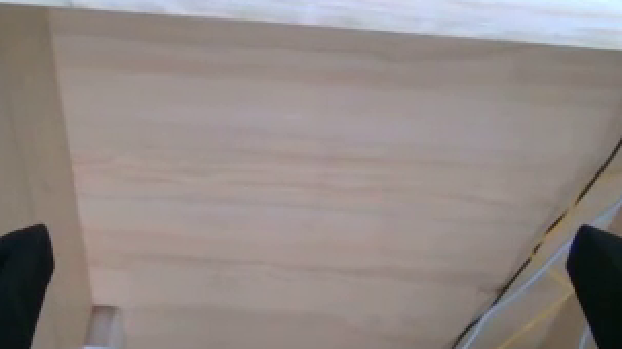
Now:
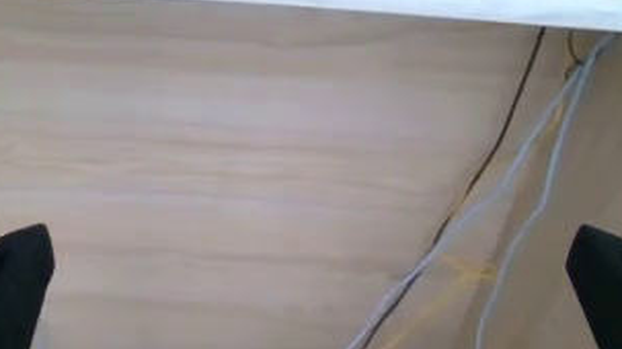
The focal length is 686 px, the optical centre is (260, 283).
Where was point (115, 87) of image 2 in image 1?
[228, 99]
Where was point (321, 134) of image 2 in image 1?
[431, 147]
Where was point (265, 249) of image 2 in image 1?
[358, 262]
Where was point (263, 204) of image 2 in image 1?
[362, 217]
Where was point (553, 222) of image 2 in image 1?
out of view
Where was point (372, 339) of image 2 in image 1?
out of view
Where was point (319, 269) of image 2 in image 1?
[409, 282]
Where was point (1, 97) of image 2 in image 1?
[109, 109]
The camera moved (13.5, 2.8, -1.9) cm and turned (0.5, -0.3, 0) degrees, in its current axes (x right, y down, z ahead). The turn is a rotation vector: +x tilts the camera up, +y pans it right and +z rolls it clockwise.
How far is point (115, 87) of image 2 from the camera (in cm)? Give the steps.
Match in image 1: (228, 99)
Lens distortion: small
Corrected for the turn = (228, 99) rotated by (-0.5, 0.3, 0) degrees = (232, 105)
Parallax in x = 232 - 115 = 117 px
Pixels from centre = 232 - 260 = -28 px
Depth = (focal length × move right - pixels from centre × move ahead) / parallax = (686 × 13.5 - (-28) × (-1.9)) / 117 = (9261 - 53.2) / 117 = 9207.8 / 117 = 78.7 cm
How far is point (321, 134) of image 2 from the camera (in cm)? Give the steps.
Match in image 1: (431, 147)
Lens distortion: small
Corrected for the turn = (431, 147) rotated by (-0.5, 0.3, 0) degrees = (435, 153)
Parallax in x = 435 - 321 = 114 px
Pixels from centre = 435 - 260 = 175 px
Depth = (focal length × move right - pixels from centre × move ahead) / parallax = (686 × 13.5 - 175 × (-1.9)) / 114 = (9261 - (-332.5)) / 114 = 9593.5 / 114 = 84.2 cm
